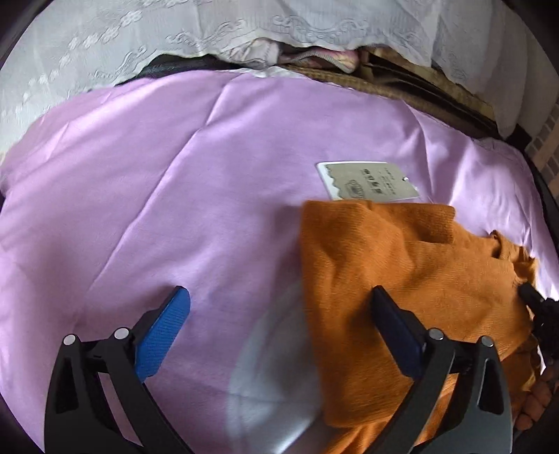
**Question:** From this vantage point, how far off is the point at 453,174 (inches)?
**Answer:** ~6.9 inches.

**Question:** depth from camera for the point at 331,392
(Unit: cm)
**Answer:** ~7.8 centimeters.

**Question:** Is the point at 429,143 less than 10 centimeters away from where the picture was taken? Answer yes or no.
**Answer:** No.

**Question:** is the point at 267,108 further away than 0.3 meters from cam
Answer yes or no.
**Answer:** No.

